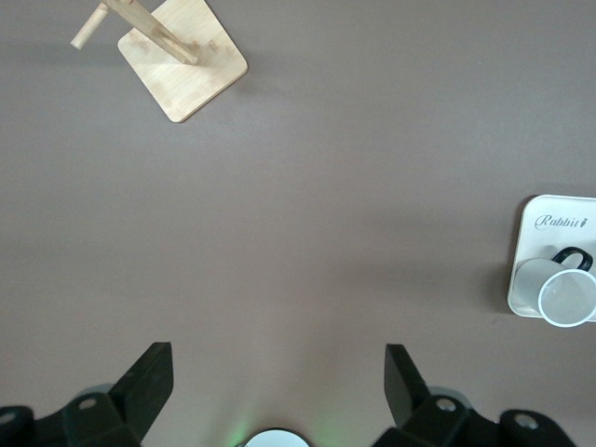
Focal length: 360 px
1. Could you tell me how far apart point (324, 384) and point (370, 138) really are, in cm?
46.6 cm
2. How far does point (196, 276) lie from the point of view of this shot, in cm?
66.4 cm
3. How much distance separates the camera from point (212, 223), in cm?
64.5 cm
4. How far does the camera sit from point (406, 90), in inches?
23.4 in
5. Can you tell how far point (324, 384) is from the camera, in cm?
69.3 cm
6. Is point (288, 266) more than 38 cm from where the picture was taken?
yep
